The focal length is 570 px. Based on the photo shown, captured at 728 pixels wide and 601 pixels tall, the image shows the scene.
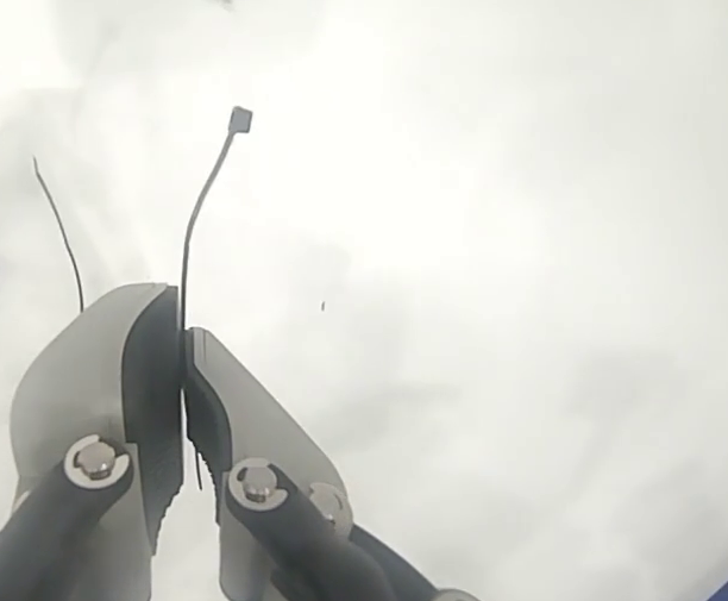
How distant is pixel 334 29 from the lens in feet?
0.56

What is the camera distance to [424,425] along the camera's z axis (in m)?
0.26

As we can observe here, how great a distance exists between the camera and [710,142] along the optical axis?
0.815ft

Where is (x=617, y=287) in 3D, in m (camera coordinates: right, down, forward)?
(0.100, -0.004, 0.267)

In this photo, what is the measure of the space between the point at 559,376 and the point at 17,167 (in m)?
0.24

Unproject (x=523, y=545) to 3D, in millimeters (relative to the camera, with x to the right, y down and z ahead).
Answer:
(87, 136, 341)

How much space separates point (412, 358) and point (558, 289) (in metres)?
0.06

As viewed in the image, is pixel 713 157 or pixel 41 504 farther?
pixel 713 157

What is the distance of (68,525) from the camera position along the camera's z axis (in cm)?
7.2

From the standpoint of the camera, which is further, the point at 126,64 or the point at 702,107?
the point at 702,107

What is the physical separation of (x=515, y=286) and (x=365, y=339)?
0.201ft

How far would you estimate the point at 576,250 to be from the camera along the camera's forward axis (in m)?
0.25

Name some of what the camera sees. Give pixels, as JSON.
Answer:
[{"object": "thin black strand", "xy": [62, 231]}]

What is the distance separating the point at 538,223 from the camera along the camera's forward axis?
233 millimetres

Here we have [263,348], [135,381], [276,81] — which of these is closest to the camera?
[135,381]

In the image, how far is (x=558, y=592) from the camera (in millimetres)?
385

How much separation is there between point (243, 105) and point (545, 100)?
0.10 m

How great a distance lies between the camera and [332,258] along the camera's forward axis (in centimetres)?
20.4
